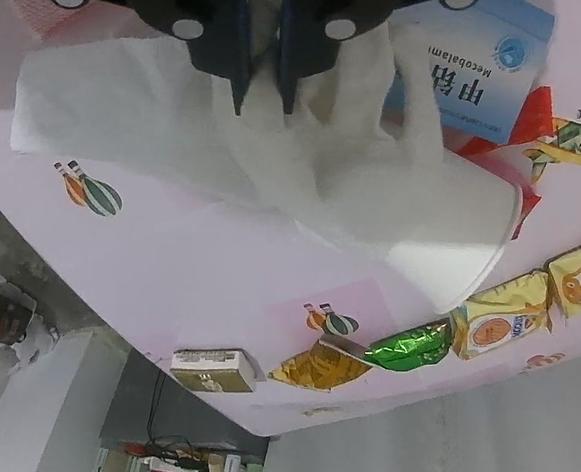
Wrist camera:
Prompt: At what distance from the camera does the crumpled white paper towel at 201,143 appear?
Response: 14.6 cm

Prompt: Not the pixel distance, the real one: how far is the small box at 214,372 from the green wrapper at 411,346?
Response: 18.4 cm

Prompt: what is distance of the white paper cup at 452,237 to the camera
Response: 14.6 cm

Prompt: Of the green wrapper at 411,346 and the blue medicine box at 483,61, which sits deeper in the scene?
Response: the green wrapper

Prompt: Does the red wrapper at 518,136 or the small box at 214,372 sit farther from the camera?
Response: the small box

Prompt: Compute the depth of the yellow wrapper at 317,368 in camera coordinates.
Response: 32.5 cm

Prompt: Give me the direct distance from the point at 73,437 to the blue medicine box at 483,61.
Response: 145.4 cm

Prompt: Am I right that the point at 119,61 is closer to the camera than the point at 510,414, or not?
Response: yes

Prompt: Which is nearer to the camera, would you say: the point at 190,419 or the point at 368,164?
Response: the point at 368,164

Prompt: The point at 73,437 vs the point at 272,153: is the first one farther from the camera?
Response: yes

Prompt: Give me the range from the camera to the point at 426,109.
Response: 13.1 cm

